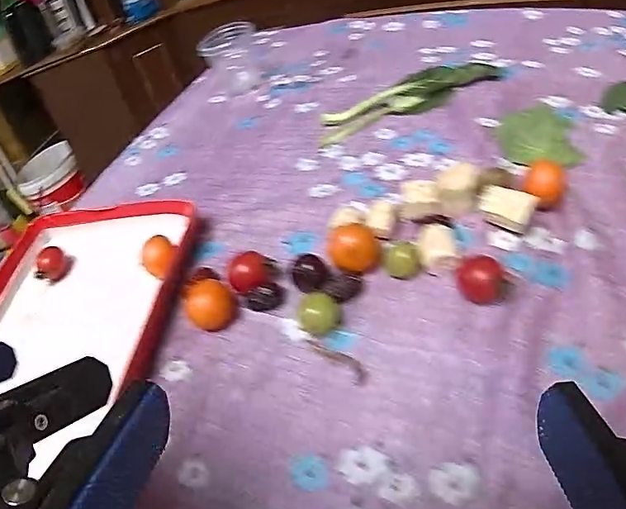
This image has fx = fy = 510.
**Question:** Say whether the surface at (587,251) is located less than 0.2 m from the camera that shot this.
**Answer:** No.

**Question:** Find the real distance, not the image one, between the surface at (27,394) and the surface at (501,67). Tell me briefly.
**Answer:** About 0.566 m apart.

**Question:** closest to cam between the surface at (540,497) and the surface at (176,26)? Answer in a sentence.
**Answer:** Pretty sure it's the surface at (540,497).

